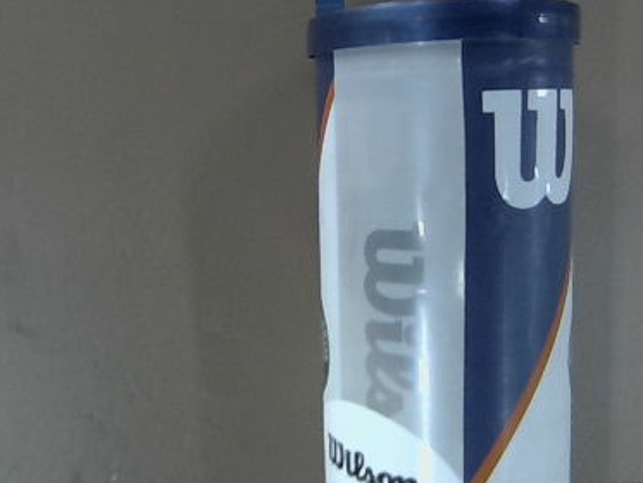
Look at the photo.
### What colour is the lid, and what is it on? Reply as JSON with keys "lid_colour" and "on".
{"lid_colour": "dark blue", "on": "plastic tube"}

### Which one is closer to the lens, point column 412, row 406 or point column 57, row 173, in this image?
Point column 412, row 406.

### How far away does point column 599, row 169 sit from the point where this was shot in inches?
Approximately 11.2 inches.

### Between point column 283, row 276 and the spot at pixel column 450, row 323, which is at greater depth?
Point column 283, row 276.

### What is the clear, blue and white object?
It is a Wilson plastic tube, the kind used for tennis balls.

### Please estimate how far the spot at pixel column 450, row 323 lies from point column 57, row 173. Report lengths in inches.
Approximately 5.5 inches.

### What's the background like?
A plain grey-brown surface

